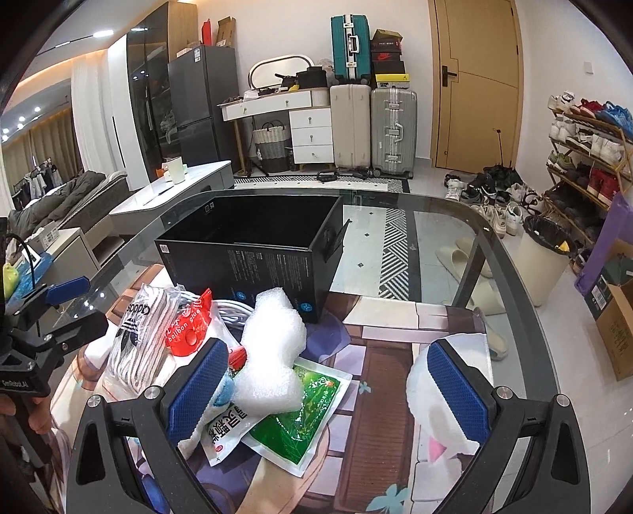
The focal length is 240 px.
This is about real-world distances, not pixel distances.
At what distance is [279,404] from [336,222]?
6.86 inches

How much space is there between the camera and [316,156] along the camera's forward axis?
1.821 m

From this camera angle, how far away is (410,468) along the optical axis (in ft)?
0.366

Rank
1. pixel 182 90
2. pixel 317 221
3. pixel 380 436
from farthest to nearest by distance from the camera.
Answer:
1. pixel 182 90
2. pixel 317 221
3. pixel 380 436

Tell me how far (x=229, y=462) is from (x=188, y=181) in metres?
1.209

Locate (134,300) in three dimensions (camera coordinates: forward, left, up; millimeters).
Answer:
(173, 182, -25)

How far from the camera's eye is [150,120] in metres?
1.730

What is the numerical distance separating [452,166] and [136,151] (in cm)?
362.2

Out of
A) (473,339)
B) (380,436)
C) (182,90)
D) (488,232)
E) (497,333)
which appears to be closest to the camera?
(380,436)

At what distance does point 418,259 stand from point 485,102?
1.894 meters

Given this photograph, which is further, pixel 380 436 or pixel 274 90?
pixel 274 90

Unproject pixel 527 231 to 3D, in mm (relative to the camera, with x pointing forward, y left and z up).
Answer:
(632, -704, 150)

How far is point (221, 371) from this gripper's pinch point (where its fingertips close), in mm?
60

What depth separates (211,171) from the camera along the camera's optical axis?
1.066 metres

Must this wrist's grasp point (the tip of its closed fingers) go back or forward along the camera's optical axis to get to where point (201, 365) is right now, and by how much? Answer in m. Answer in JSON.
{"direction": "back", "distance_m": 0.050}

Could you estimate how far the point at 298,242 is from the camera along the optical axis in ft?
0.985

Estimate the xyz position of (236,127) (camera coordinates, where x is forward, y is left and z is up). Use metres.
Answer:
(1.847, 0.854, 1.361)

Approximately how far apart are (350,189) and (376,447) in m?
0.437

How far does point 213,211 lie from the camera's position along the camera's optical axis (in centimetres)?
29.1

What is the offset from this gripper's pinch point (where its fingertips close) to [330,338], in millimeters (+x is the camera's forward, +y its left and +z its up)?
(70, -1, -17)

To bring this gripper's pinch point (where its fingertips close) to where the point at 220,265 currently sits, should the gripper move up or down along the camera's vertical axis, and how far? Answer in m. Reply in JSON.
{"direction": "up", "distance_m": 0.044}

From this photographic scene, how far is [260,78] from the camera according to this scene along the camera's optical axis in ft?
5.525

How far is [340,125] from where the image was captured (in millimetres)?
1593

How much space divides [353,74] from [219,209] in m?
1.760

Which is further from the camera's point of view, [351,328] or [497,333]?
[497,333]

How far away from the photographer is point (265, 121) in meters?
2.015

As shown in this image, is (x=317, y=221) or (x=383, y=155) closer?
(x=317, y=221)
